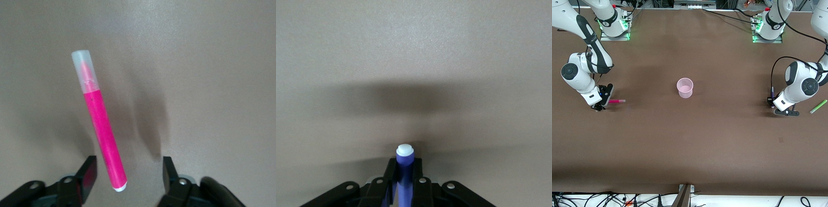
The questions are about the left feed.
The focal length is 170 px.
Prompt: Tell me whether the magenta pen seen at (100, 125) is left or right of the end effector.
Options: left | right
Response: left

